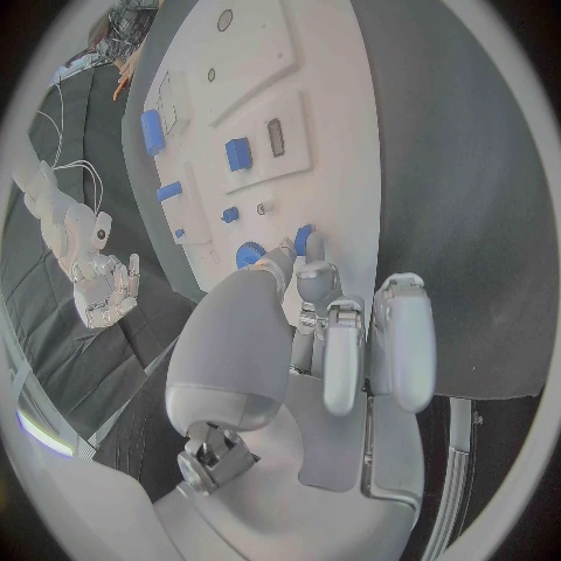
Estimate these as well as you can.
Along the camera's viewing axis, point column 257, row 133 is 4.5 in out.
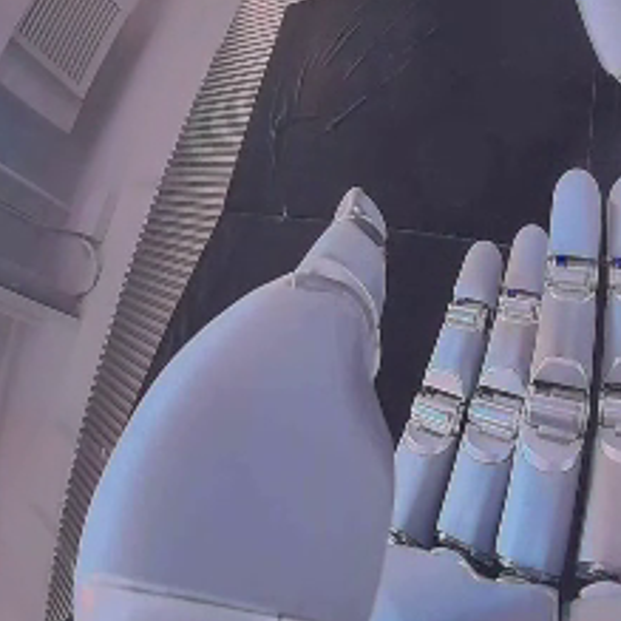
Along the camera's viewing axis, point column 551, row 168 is 26.2 in out.
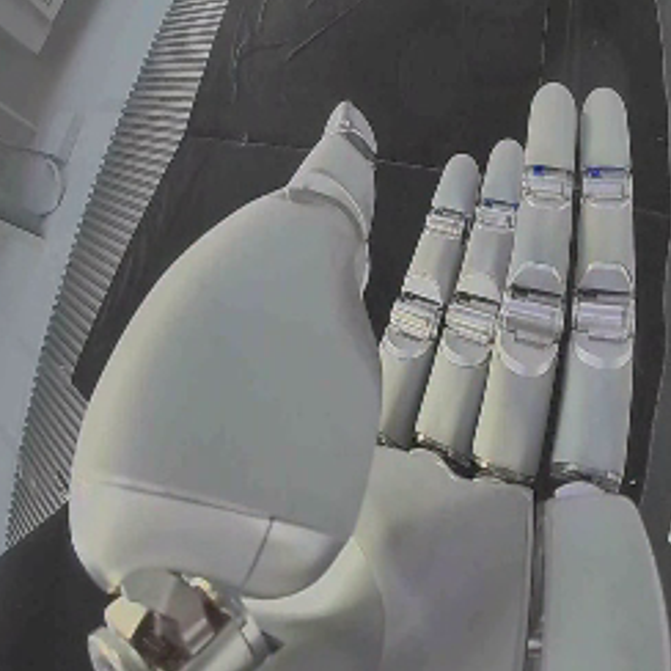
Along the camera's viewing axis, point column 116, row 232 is 46.1 in out.
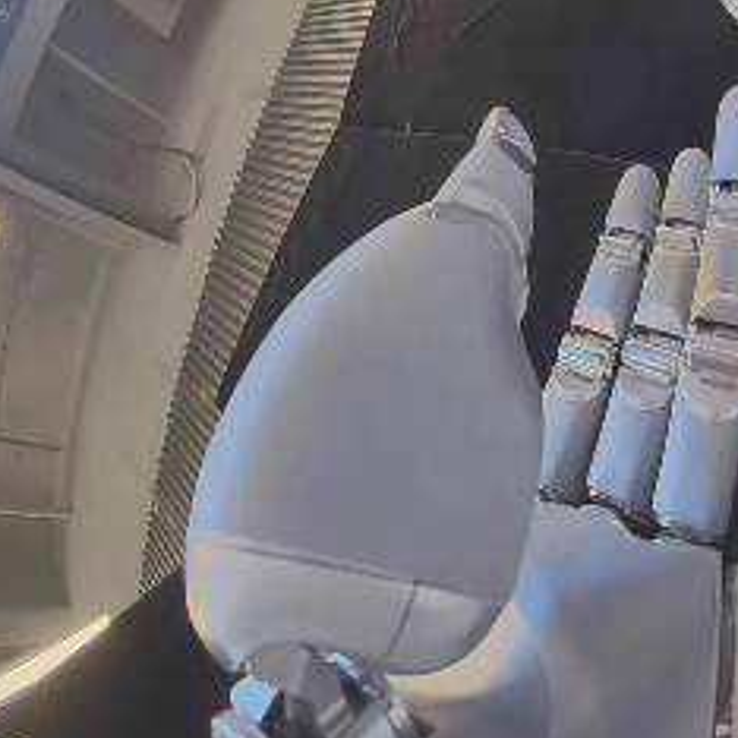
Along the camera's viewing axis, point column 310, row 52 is 54.6 in out.
